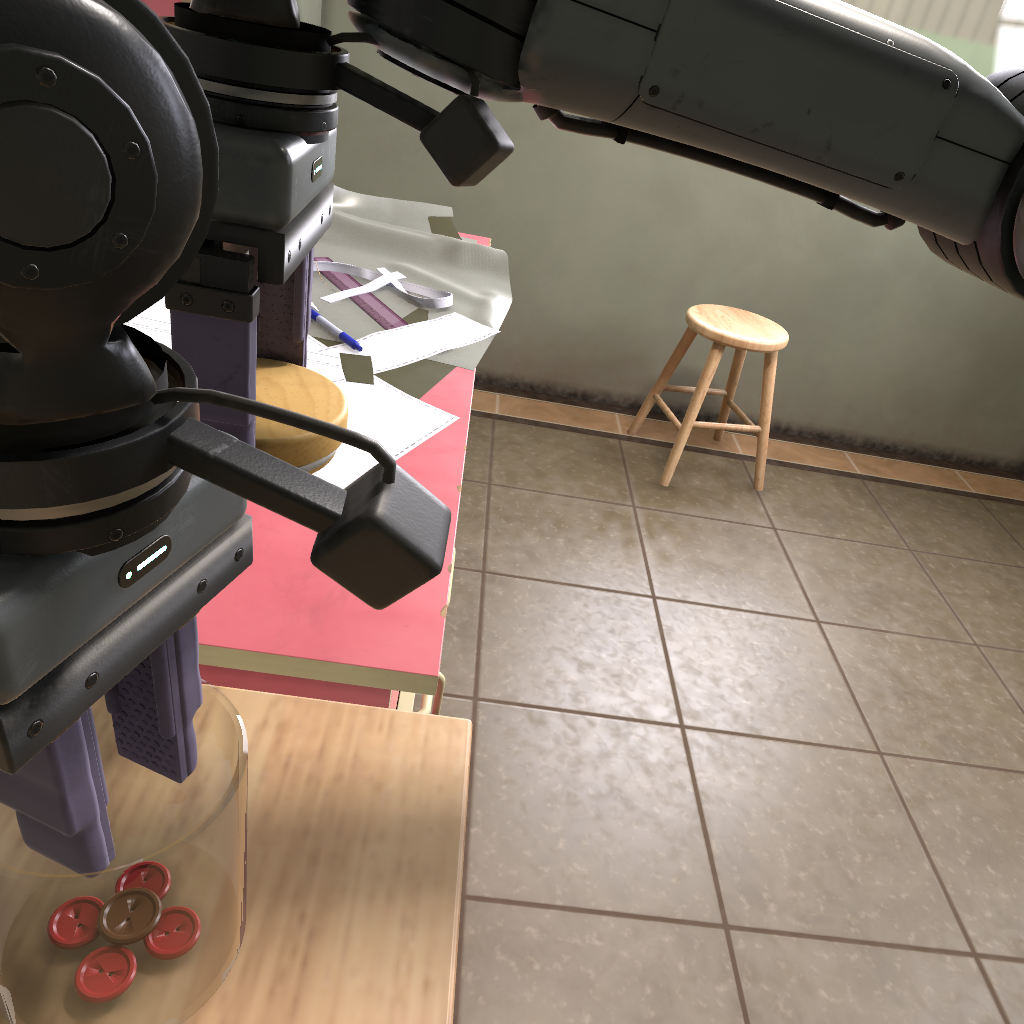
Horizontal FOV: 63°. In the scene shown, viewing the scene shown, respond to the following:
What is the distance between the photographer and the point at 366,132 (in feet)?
7.782

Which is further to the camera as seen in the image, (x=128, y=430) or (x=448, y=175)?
(x=448, y=175)

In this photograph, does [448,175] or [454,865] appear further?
[454,865]

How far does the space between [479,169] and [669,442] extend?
2393 mm

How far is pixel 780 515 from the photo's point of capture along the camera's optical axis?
2368 mm

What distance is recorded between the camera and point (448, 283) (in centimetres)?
120.8

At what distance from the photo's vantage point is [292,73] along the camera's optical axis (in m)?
0.292

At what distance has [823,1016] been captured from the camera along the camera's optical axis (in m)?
1.157

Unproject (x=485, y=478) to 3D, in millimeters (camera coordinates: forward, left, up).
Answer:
(2250, 72, 91)

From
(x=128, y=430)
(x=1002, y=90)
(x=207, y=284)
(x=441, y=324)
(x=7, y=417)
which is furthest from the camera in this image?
(x=441, y=324)

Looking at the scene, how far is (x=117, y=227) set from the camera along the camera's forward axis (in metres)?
0.152

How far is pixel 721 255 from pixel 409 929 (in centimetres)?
249.6

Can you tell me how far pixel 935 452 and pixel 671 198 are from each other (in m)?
1.318

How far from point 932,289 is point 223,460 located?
9.377ft

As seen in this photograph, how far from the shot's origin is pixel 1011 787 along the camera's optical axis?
1.605m

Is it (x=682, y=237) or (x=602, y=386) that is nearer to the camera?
(x=682, y=237)

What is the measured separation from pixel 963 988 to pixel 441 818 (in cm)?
122.5

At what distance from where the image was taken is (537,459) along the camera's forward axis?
94.26 inches

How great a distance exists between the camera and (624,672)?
1.688 meters

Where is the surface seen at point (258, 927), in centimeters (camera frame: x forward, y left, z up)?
(34.0, 10.4, -17.0)

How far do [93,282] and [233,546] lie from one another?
0.371 feet

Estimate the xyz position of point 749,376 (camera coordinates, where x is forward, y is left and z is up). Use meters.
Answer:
(2.758, -0.790, 0.451)

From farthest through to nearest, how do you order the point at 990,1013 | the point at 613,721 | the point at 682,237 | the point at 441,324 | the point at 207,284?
the point at 682,237, the point at 613,721, the point at 990,1013, the point at 441,324, the point at 207,284
